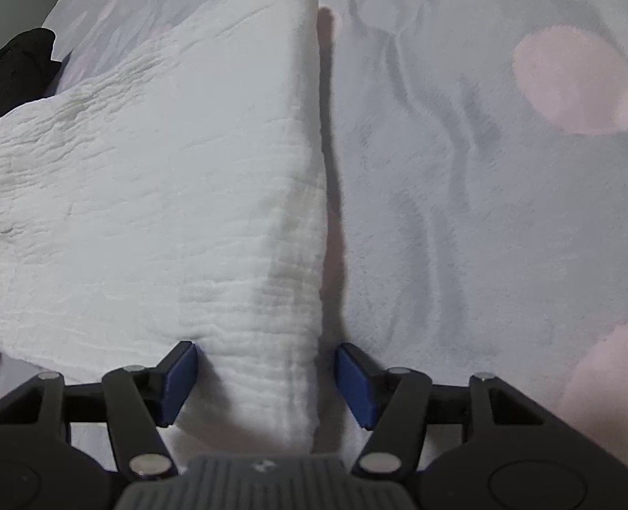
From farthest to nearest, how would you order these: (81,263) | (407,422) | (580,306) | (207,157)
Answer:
(81,263) → (207,157) → (580,306) → (407,422)

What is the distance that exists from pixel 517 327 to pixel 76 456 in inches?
5.70

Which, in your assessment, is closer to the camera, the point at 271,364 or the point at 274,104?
the point at 271,364

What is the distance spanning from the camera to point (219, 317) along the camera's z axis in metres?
0.14

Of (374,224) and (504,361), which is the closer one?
(504,361)

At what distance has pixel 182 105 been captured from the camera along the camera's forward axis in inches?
8.39

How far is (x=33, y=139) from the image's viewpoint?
0.26m

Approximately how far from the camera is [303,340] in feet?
0.43

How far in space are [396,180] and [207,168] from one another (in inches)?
3.60

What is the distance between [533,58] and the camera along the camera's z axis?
0.532ft

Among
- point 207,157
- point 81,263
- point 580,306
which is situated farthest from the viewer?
point 81,263

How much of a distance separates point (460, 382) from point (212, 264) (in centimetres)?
10.6

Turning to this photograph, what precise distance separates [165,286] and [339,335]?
7.9 centimetres

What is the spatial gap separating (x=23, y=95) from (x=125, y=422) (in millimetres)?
510

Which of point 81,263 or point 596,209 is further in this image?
point 81,263

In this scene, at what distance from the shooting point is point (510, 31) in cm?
17.2

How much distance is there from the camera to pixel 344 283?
17.1cm

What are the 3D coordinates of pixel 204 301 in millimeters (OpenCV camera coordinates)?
(-42, 18, 146)

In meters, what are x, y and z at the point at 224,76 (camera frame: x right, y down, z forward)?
(-0.048, -0.100, 0.200)

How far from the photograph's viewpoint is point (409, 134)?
0.18 m

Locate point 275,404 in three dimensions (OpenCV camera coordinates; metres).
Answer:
(-0.012, 0.049, 0.123)

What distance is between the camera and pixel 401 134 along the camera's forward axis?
7.15 inches

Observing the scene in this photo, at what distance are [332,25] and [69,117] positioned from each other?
0.695 ft
